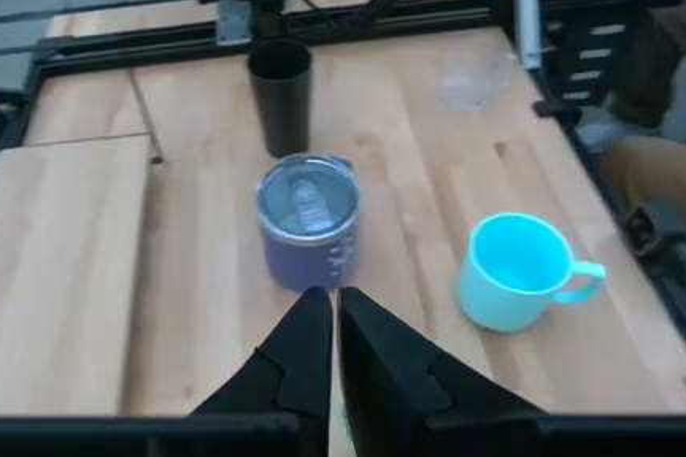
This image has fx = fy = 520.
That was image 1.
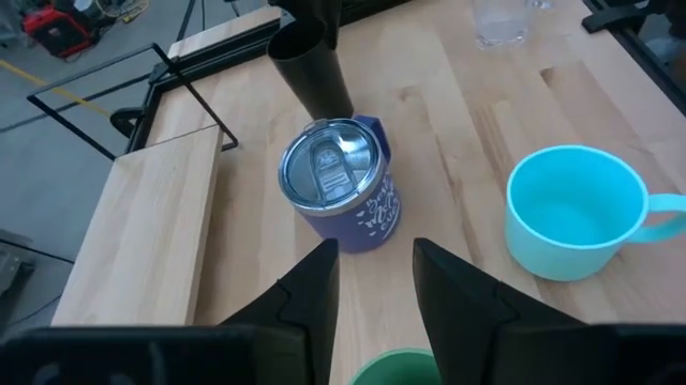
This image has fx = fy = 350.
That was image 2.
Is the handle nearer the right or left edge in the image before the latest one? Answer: right
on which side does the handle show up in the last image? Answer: right
